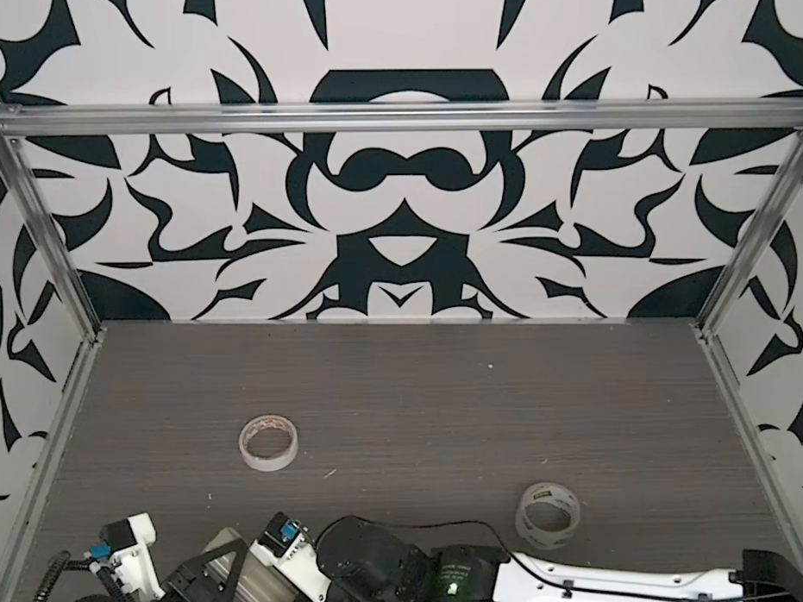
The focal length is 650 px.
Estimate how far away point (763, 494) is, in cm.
105.1
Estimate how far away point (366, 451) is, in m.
1.053
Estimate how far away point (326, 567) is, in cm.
55.4
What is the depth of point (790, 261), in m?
1.041
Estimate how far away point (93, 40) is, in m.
0.873
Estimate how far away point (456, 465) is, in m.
1.043
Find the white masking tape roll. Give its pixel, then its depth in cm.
(271, 464), 103.0 cm
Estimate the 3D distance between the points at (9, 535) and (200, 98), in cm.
72.2
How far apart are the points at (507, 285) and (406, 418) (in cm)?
33.3
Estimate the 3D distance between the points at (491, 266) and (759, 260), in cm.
45.5
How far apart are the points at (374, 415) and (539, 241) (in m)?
0.414
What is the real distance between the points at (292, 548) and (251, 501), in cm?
40.1
